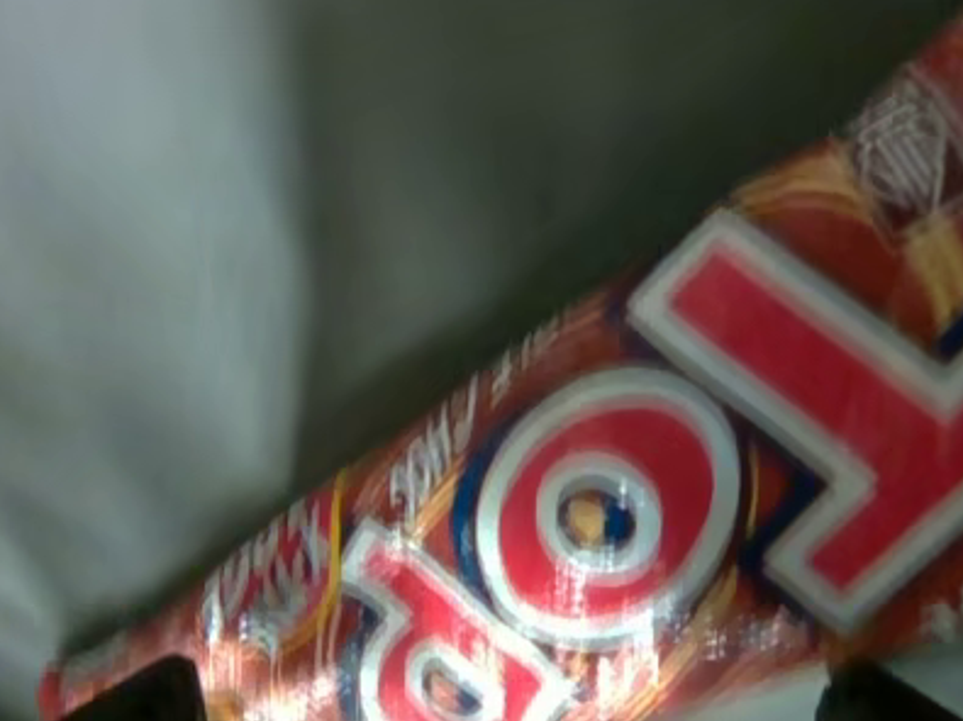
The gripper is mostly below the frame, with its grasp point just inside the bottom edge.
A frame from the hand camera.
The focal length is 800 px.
Query: Figure out the distance from the fingertips to the brown-and-red chocolate bar at <895, 432>. Report lengths in cm.
Result: 5.5
